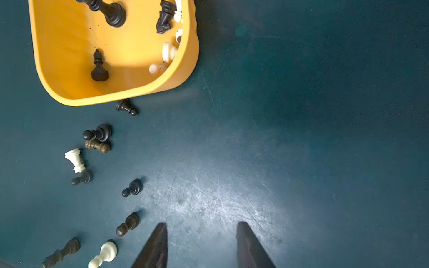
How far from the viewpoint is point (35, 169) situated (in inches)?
10.87

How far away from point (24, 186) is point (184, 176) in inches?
10.48

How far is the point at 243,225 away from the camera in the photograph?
9.5cm

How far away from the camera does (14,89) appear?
0.907ft

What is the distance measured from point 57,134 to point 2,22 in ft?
0.65

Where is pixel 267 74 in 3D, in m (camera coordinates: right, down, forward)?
(0.054, -0.057, 0.207)

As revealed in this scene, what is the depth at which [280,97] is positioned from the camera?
206 mm

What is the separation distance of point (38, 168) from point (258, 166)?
31.7 centimetres

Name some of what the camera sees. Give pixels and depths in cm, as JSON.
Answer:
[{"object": "white pawn", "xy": [104, 255], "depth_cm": 24.3}]

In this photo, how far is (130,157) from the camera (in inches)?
9.58

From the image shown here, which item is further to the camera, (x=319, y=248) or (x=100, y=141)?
(x=100, y=141)

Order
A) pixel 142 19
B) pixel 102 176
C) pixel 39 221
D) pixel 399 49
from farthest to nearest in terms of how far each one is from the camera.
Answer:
pixel 39 221 → pixel 102 176 → pixel 142 19 → pixel 399 49

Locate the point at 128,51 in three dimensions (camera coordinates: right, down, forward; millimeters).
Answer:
(-106, -95, 229)

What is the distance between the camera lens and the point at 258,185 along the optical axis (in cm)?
21.5

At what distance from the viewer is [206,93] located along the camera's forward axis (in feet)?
0.72

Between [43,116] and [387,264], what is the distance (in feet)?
1.42

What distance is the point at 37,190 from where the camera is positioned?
0.910 feet

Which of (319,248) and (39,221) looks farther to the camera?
(39,221)
